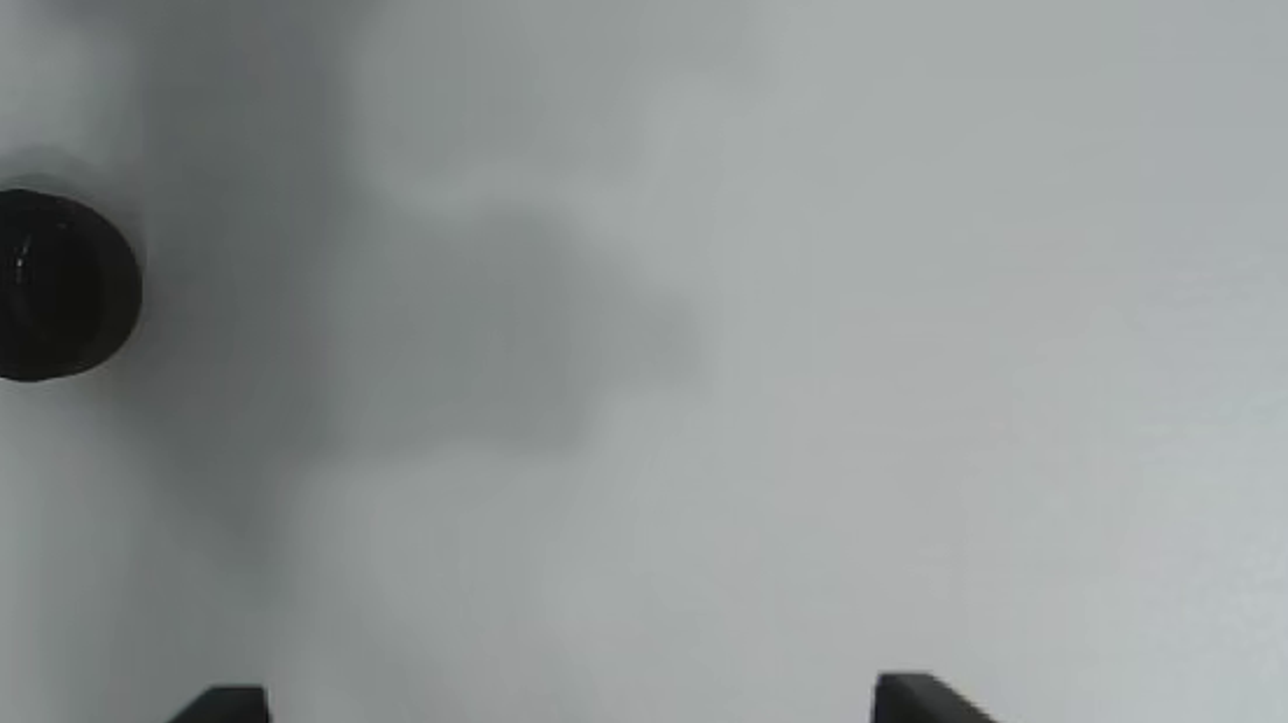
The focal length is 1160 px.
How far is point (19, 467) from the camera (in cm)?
35.1
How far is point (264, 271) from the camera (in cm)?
32.9
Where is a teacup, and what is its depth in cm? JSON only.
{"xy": [40, 283], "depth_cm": 32.4}
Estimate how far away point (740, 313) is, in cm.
30.6
